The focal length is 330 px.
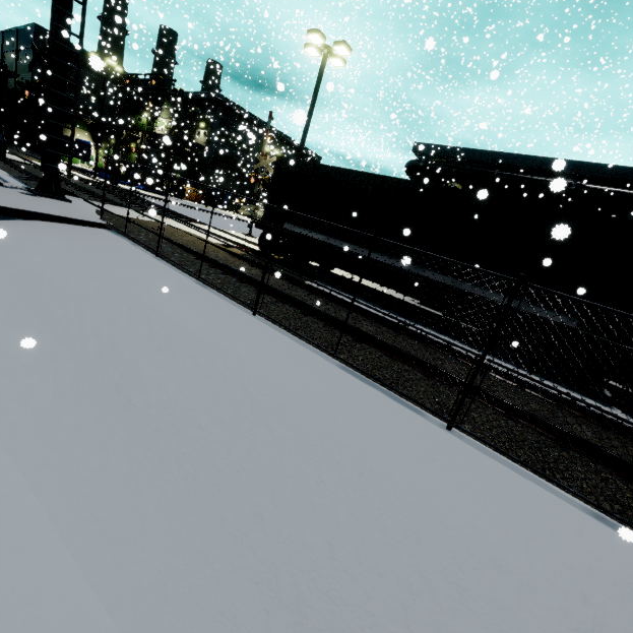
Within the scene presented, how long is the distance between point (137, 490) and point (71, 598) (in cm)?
120

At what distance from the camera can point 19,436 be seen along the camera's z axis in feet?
9.10

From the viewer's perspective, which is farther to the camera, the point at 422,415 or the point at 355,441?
the point at 422,415

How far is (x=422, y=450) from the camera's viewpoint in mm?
3778

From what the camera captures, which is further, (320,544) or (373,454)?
(373,454)

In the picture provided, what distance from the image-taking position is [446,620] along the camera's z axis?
7.12 ft

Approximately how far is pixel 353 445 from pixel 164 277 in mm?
5867

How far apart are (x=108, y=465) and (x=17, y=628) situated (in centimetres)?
153

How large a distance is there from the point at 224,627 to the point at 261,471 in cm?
112

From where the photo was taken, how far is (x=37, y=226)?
28.3ft

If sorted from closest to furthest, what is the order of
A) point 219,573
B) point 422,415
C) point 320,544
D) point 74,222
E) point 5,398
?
point 219,573 → point 320,544 → point 5,398 → point 422,415 → point 74,222

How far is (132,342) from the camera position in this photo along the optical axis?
4.44 metres

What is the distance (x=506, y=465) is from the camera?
4.03m

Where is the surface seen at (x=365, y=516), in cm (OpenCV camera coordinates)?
(41, 168, 271)

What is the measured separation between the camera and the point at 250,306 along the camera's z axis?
264 inches

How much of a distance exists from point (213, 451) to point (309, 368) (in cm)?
215

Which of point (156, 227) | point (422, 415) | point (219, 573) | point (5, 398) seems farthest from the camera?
point (156, 227)

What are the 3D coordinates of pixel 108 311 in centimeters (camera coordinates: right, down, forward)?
(-324, -8, 508)

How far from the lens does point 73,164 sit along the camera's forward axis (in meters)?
48.4

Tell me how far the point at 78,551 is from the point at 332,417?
2.49m

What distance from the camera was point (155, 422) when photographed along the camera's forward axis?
11.0ft

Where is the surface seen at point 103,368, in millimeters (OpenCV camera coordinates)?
(-2596, 634, 3966)

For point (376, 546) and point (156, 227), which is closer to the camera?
point (376, 546)
